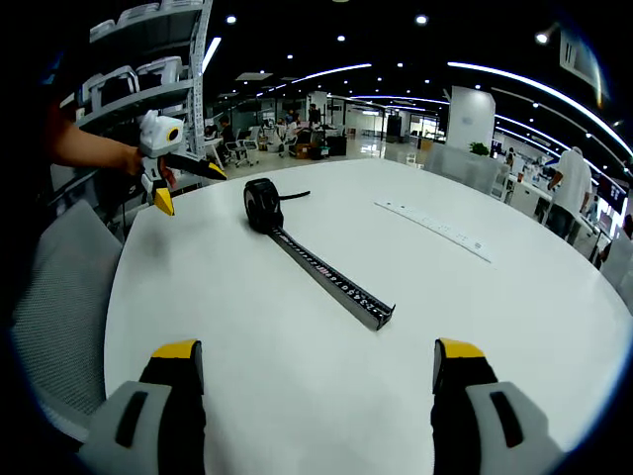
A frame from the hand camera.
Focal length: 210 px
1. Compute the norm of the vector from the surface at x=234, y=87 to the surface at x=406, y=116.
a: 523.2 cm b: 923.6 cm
a
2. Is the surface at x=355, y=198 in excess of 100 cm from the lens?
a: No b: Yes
a
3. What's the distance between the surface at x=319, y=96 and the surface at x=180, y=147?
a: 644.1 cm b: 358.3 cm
a
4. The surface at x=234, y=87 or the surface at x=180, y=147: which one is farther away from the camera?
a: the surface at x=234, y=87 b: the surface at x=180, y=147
a
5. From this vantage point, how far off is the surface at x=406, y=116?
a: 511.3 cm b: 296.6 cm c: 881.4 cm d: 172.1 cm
a
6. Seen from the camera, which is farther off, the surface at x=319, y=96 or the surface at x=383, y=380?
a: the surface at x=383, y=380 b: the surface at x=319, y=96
b
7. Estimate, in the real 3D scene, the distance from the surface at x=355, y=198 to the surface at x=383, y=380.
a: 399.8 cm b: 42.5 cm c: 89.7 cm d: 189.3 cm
b
